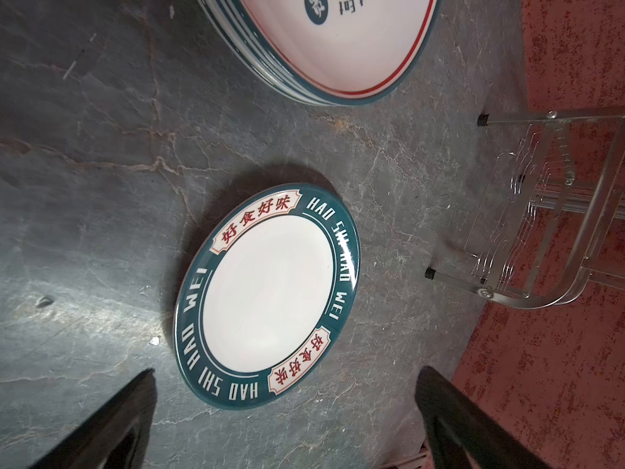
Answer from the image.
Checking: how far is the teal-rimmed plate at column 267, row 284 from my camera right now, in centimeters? 21.3 centimeters
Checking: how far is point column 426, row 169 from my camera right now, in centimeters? 35.4 centimeters
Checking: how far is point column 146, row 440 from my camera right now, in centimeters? 8.4 centimeters
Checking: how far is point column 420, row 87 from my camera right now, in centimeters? 30.0 centimeters
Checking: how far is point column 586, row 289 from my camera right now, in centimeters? 71.2 centimeters
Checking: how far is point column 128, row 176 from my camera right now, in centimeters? 13.5 centimeters
